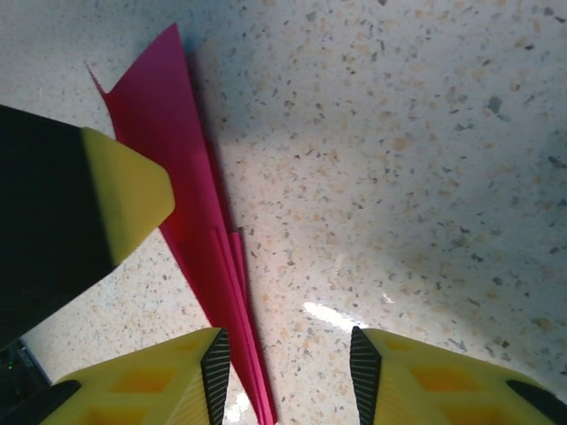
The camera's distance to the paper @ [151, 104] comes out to 7.2in.
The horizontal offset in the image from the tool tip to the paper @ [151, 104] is 2.9in left.
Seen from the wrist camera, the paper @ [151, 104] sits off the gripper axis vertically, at 1.8in up.
